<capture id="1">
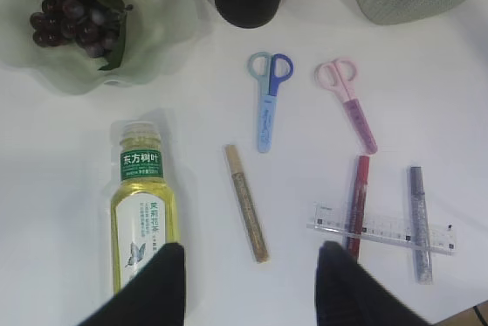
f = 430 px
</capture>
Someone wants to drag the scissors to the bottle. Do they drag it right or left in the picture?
left
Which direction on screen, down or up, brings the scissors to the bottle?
down
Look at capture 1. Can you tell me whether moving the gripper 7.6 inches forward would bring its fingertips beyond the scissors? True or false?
false
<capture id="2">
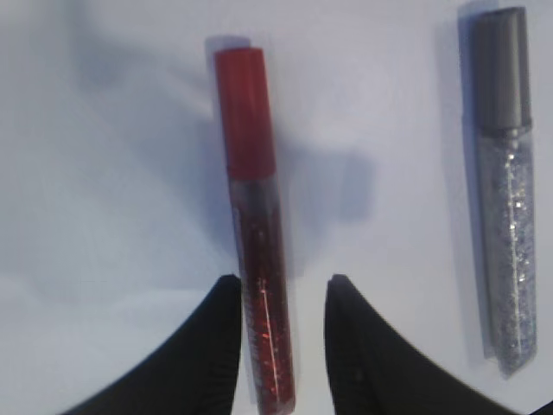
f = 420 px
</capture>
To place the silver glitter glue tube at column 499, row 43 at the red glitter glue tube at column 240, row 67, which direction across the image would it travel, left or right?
left
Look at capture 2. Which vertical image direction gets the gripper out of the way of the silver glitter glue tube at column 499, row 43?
down
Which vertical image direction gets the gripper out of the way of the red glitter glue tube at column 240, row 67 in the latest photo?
down
